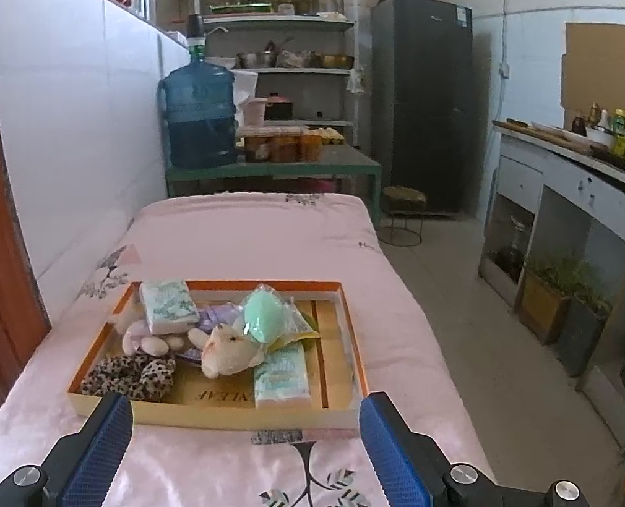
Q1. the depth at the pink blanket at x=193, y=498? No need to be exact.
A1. 25 cm.

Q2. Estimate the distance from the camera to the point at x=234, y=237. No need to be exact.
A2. 75 cm.

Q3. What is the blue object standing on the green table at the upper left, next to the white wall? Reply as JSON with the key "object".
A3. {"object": "large water bottle with a pump on top"}

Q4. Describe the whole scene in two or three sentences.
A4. In the foreground, two gripper fingers with blue pads point towards a shallow box of soft toys, packets and a leopard-print item on a pink patterned cloth. Behind it are a green table, metal shelves with pots and a tall dark cabinet or fridge. A white wall runs along the left, and a counter with plant boxes beneath it stands on the right.

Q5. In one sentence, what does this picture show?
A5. A robot gripper's view of a pink cloth-covered surface holding a shallow box of small items, in a room with shelves and a counter.

